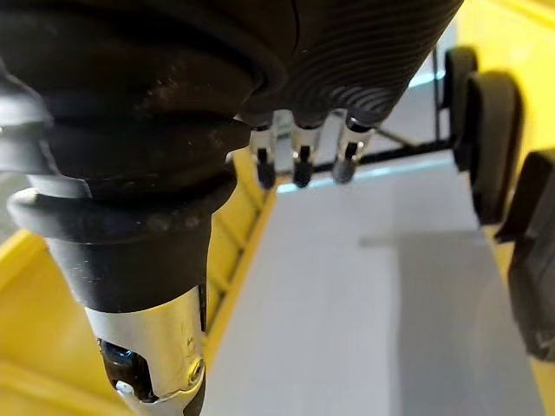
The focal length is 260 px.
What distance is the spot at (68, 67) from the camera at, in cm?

4.0

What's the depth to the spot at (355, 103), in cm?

8.7

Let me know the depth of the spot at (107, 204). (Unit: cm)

5.5

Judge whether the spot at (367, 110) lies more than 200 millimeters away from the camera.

No.

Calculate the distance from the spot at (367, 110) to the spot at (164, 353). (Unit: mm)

101

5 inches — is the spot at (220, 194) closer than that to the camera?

Yes.

